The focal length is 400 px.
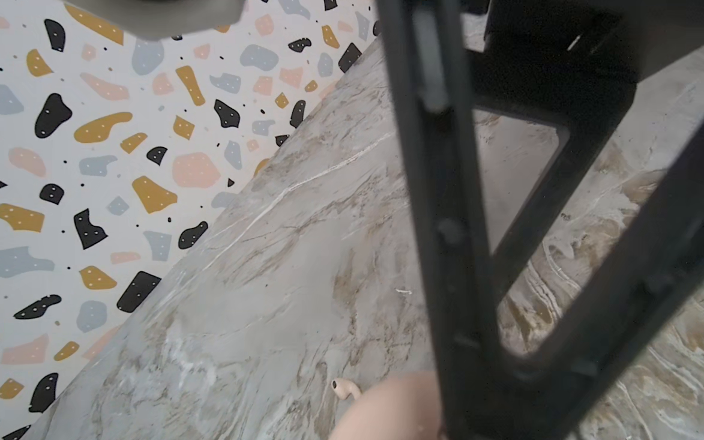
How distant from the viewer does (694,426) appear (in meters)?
0.170

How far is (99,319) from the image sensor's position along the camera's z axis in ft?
1.994

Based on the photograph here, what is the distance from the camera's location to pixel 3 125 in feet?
1.757

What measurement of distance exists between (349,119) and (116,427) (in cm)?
44.7

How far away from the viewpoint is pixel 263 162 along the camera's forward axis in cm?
71.6

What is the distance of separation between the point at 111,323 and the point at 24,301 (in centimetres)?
9.2

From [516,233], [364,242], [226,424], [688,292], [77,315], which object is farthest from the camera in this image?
[77,315]

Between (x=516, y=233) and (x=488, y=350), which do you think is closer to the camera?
(x=488, y=350)

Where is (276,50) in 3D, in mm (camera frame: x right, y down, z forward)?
(-111, -252, 706)

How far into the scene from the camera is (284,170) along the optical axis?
63.2cm

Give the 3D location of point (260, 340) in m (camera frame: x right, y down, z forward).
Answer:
(-0.085, 0.111, 0.412)

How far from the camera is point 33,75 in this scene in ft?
1.786

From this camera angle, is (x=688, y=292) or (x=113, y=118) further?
(x=113, y=118)

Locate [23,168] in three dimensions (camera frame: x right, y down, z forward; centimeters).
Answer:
(-36.4, -5.1, 54.9)

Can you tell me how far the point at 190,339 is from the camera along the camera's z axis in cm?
48.2

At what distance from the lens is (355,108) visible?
25.22 inches

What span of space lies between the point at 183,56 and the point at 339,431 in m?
0.638

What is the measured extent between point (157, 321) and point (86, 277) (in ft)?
0.392

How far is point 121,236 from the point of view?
61.2cm

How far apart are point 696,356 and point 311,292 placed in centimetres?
32.1

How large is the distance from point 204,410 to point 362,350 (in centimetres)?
16.8

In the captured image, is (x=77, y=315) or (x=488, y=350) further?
(x=77, y=315)

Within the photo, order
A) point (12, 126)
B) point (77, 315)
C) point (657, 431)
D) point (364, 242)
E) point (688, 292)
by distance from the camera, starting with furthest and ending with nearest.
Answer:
point (77, 315) → point (12, 126) → point (364, 242) → point (657, 431) → point (688, 292)
